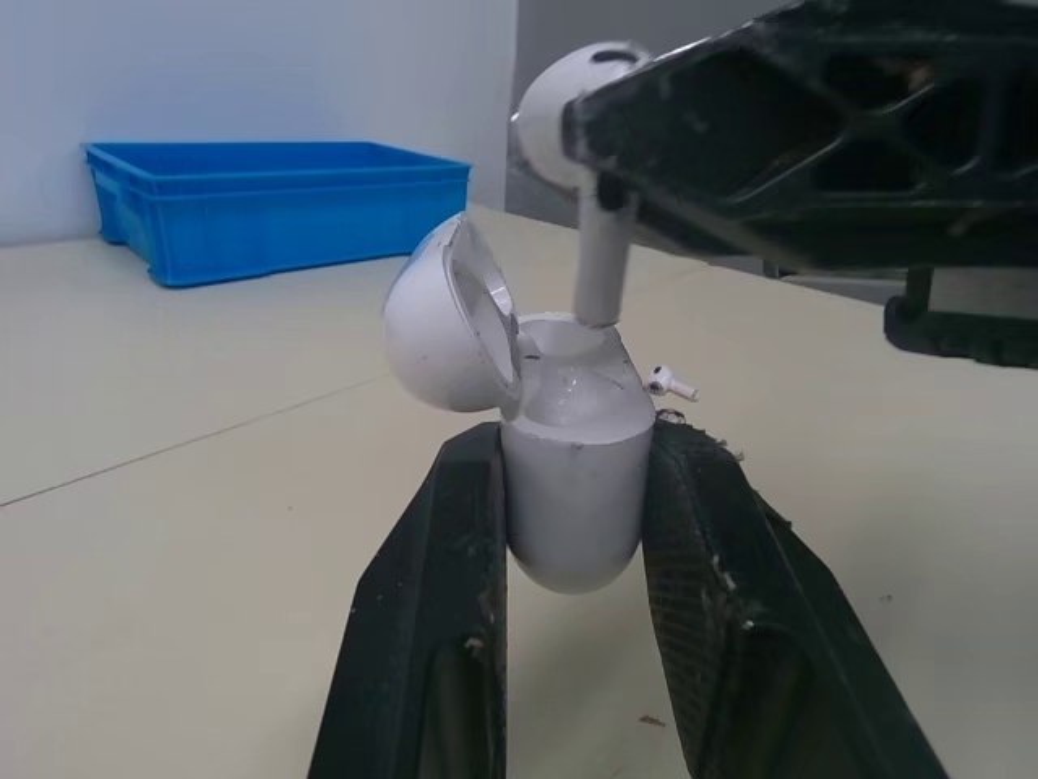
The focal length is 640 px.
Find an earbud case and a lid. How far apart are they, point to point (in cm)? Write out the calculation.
Earbud case: at (568, 521), depth ≈ 8.3 cm
Lid: at (446, 318), depth ≈ 7.3 cm
Offset in the image plane ≈ 2.9 cm
Depth offset = 8.3 - 7.3 = 1.0 cm
Distance = sqrt(offset in the image plane^2 + depth offset^2) = sqrt(2.9^2 + 1.0^2) = 3.1 cm
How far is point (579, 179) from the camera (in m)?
0.08
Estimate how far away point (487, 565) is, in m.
0.07
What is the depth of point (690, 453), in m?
0.08
